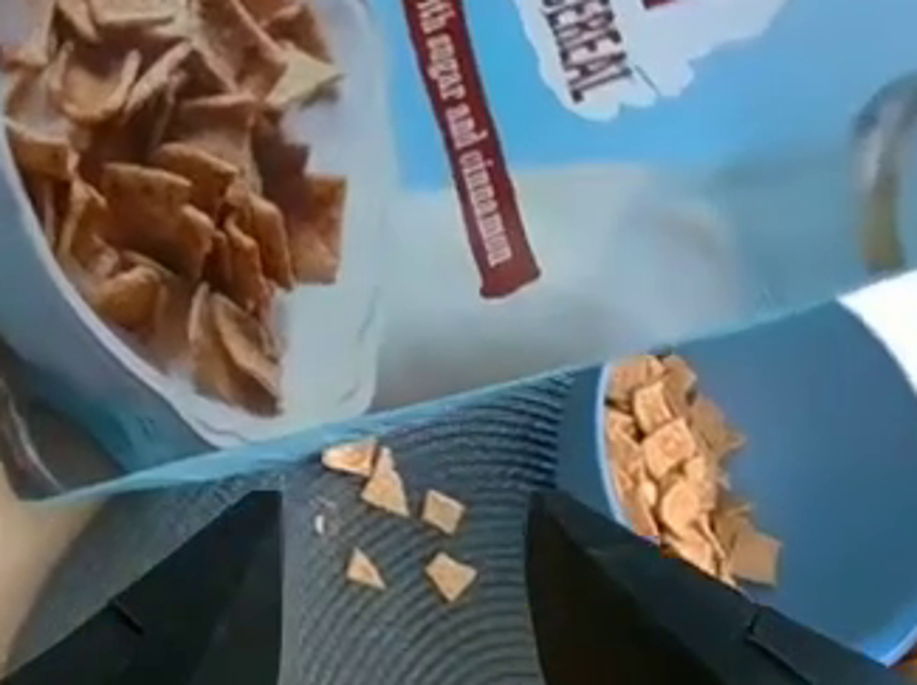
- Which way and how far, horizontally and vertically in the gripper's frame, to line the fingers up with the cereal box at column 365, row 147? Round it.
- You'd move 1 cm left and 3 cm up.
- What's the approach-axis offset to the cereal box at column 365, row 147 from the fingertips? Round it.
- Something like 11 cm.
